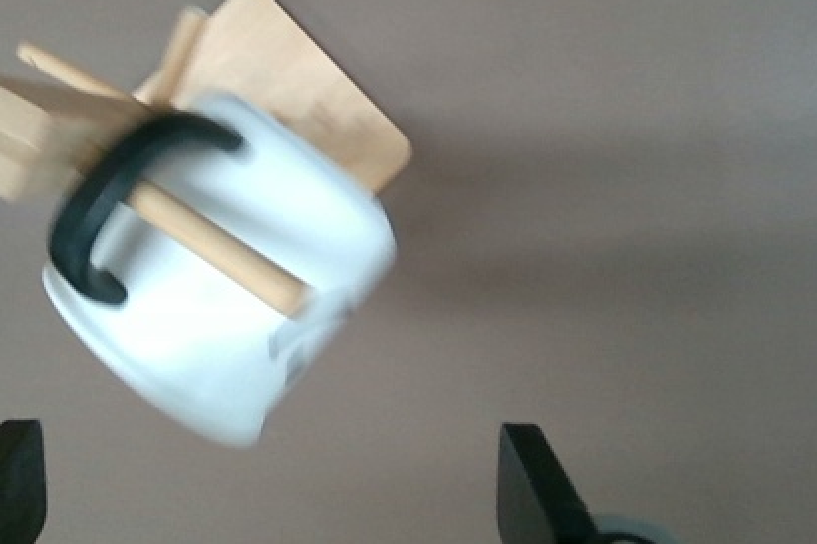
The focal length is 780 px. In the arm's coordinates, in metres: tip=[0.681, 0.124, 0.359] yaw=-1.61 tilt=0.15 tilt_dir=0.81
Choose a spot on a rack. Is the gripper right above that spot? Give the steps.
Rack: pixel (277, 76)
Going straight down, the gripper lands at: (368, 270)
Gap right in the picture ≈ -0.057 m
Gap up in the picture ≈ 0.132 m
Picture right, in the arm's axes = (cos(yaw), sin(yaw)) = (cos(-1.61), sin(-1.61)) = (-0.039, -0.999)
Picture up, in the arm's axes = (-sin(yaw), cos(yaw)) = (0.999, -0.039)
Move = gap right * picture right + gap up * picture up = -0.057 * (-0.039, -0.999) + 0.132 * (0.999, -0.039) = (0.134, 0.052) m
Goal = tip + move = (0.681, 0.124) + (0.134, 0.052) = (0.815, 0.176) m
Distance to move = sqrt(0.134^2 + 0.052^2) = 0.144 m
Lined up (within 0.02 m)? 0.144 >= 0.02, so no
